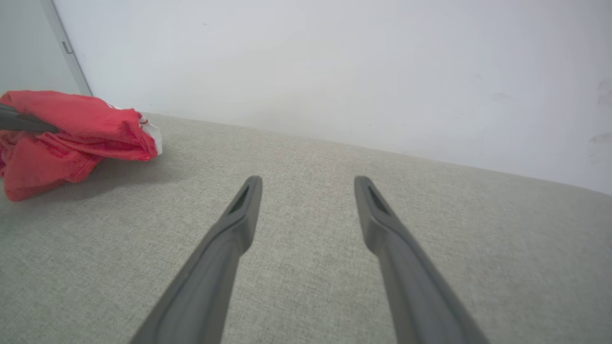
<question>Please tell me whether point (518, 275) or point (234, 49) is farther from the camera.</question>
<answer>point (234, 49)</answer>
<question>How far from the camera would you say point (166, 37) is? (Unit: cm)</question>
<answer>58.4 centimeters</answer>
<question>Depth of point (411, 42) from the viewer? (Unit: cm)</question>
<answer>43.1 centimeters</answer>
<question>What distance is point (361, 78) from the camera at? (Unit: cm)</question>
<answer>48.9 centimeters</answer>
